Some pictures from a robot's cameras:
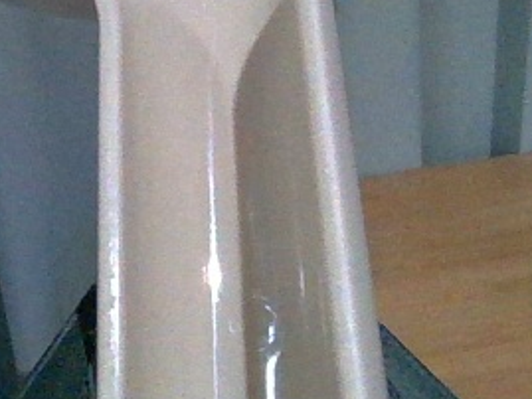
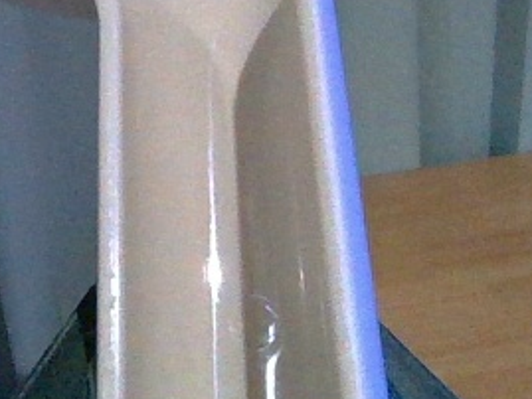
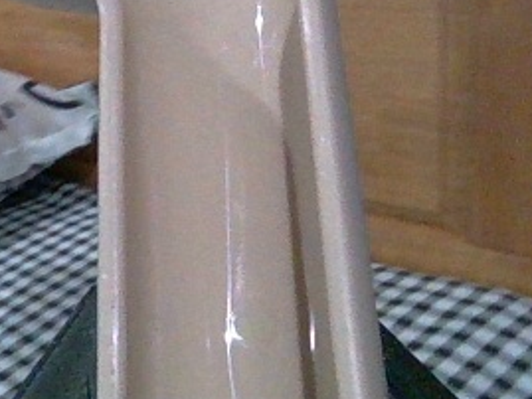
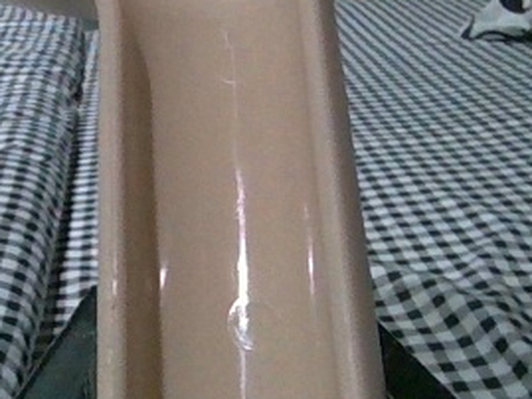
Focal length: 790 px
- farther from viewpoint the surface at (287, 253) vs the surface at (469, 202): the surface at (469, 202)
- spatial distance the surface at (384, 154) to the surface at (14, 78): 466 mm
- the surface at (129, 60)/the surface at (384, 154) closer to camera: the surface at (129, 60)
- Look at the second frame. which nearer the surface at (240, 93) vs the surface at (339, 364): the surface at (339, 364)
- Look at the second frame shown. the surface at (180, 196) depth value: 94 mm
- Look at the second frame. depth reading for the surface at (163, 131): 96 mm
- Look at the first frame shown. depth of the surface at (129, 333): 81 mm
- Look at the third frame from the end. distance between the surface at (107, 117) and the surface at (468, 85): 785 mm
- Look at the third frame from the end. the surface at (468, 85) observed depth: 834 mm
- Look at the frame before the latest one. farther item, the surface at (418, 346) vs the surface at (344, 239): the surface at (418, 346)
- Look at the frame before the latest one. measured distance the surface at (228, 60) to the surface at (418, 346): 529 mm
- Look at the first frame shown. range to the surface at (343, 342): 77 mm
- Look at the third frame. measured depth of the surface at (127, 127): 95 mm
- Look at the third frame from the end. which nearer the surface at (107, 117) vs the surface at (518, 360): the surface at (107, 117)
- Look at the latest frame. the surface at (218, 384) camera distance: 84 mm
